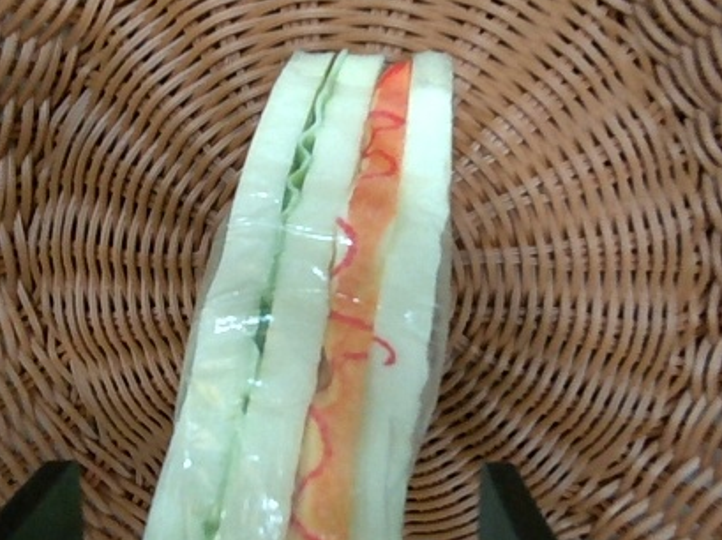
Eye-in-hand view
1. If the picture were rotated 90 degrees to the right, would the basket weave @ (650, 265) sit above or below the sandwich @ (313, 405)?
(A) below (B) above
(A) below
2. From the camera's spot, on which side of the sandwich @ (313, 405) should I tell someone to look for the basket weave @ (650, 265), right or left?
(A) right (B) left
(A) right
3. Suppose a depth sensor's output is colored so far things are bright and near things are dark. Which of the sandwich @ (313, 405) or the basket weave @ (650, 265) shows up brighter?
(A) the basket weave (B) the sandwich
(A) the basket weave
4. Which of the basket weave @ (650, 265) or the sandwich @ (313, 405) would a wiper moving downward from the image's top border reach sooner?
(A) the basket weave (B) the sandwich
(A) the basket weave
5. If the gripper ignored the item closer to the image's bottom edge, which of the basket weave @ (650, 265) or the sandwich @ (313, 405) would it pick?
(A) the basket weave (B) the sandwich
(A) the basket weave
